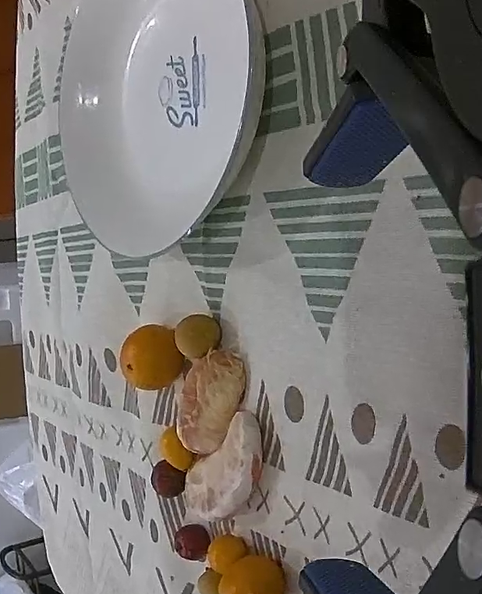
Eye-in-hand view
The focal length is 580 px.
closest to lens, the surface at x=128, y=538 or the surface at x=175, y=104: the surface at x=175, y=104
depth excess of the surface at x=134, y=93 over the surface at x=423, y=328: 14 cm
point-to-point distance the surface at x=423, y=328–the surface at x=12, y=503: 173 cm
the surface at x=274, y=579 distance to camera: 30 cm
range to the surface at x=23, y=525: 184 cm
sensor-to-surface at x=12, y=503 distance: 164 cm
